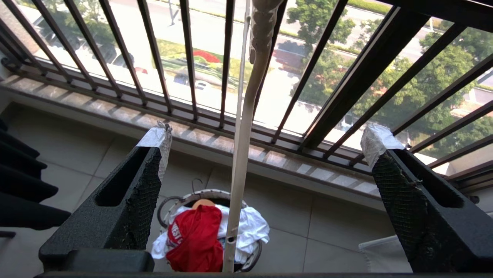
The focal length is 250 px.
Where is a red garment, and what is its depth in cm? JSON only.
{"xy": [195, 256], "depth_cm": 85.2}
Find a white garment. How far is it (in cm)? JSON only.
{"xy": [254, 229], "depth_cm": 94.2}
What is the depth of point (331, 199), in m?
1.369
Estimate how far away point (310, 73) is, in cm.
76.3
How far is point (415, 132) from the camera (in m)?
0.886
